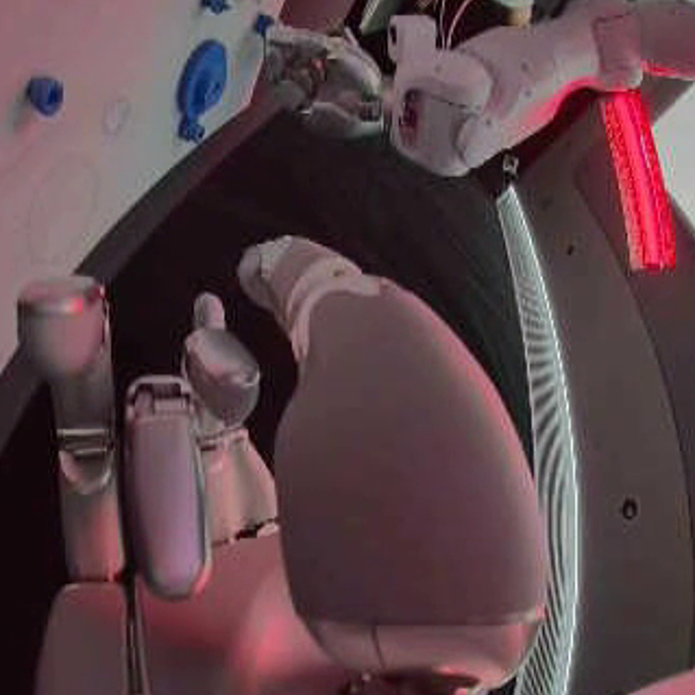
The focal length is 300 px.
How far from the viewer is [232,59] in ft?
0.774

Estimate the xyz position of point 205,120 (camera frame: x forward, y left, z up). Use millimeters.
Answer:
(264, 147, 206)

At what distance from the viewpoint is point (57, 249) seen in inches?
5.24

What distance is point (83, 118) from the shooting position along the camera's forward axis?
10.5 cm

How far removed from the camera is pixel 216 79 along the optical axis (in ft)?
0.666

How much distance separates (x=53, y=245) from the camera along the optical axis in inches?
4.98

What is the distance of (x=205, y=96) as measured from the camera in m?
0.202

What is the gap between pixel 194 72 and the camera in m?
0.177

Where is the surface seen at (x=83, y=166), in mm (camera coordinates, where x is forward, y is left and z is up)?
(125, 165, 100)

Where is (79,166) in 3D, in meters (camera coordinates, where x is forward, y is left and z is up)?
(0.121, 0.164, 0.098)

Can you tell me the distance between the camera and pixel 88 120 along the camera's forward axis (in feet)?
0.359

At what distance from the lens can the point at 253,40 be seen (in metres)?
0.249
